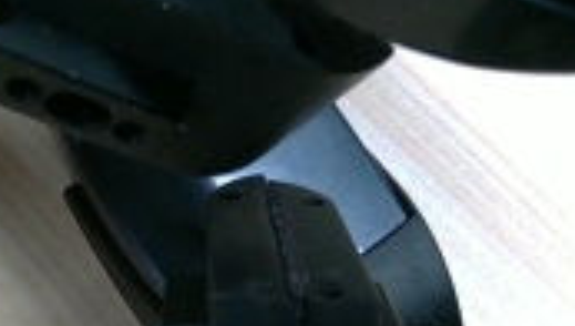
The point at (556, 187) appears at a camera distance of 15.1 cm.
By my estimate, the point at (327, 261) is 8.3 cm from the camera.
A string stretched from the point at (543, 134) to the point at (556, 187) would measure 1.2 cm.
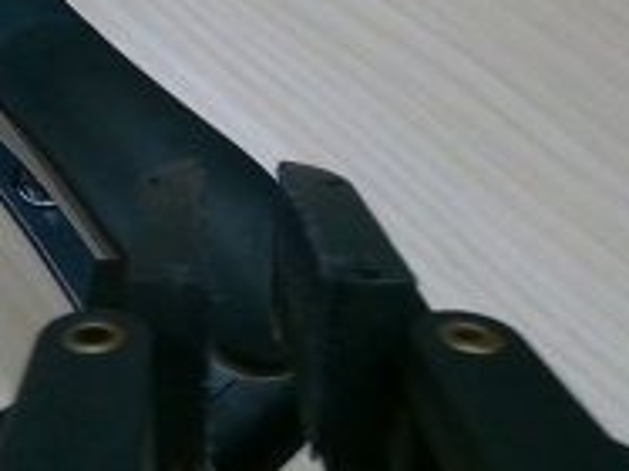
The point at (52, 408) appears at a camera distance of 6.0 cm.
By my estimate, the point at (627, 18) is 29.8 cm from the camera.
A string stretched from the point at (344, 136) to the point at (354, 112) would measure 1.1 cm.
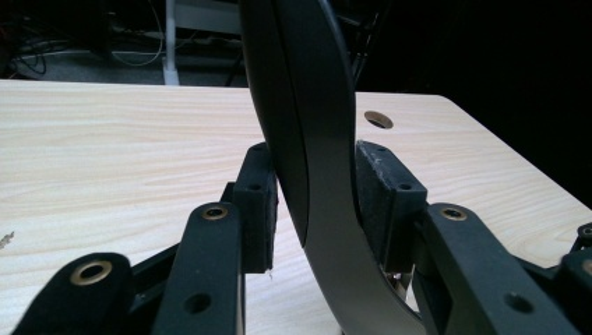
The point at (94, 63) appears at a camera distance of 146.9 cm.
By my estimate, the point at (81, 76) is 137.5 cm from the camera.
A string stretched from the point at (81, 76) to the point at (112, 126) would measure 136.7 cm.
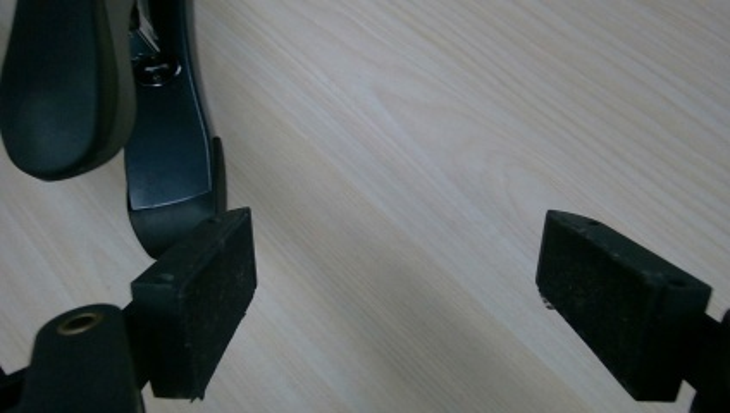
The point at (513, 143) appears at a camera distance of 21.6 cm.
By my estimate, the point at (272, 346) is 18.5 cm from the camera.
A string stretched from the point at (388, 343) to the point at (367, 105) would measure 13.4 cm.
